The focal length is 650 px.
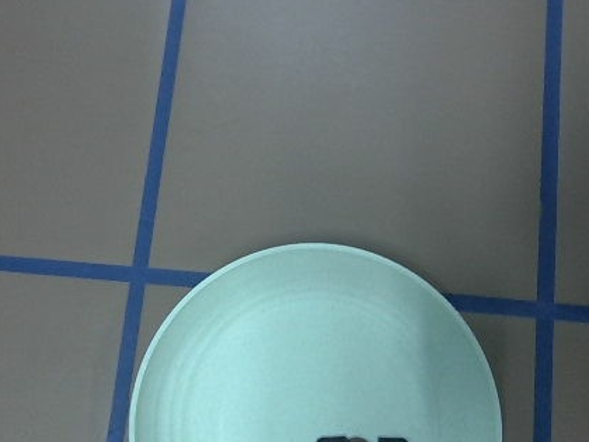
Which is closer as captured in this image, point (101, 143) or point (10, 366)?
point (10, 366)

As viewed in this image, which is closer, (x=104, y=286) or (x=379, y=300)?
(x=379, y=300)

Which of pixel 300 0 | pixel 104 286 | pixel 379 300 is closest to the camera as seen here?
pixel 379 300

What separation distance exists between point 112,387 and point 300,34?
0.812 feet

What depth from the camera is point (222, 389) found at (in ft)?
1.220

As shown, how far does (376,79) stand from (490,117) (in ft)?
0.242

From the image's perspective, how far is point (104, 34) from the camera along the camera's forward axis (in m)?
0.433

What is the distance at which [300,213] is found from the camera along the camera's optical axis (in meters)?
0.394

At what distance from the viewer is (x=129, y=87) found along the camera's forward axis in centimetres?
42.3

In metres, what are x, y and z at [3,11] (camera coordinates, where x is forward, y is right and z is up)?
(0.444, -0.194, 0.140)

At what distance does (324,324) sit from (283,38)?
0.605 feet

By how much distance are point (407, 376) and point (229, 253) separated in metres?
0.128

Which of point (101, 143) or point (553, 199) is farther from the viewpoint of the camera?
point (101, 143)

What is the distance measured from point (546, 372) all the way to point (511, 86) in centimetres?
17.3

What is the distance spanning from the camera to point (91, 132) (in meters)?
0.419

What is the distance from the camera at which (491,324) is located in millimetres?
370

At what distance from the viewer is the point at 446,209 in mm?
387

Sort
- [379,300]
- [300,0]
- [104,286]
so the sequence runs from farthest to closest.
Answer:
[300,0], [104,286], [379,300]

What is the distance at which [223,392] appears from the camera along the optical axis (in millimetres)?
371

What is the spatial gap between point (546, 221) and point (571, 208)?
17 millimetres

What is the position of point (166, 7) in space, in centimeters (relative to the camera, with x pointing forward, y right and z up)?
(43.3, -8.4, 14.0)

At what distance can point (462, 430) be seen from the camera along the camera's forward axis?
35.1cm

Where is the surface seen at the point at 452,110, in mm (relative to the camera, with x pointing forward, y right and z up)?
(399, 97, 68)
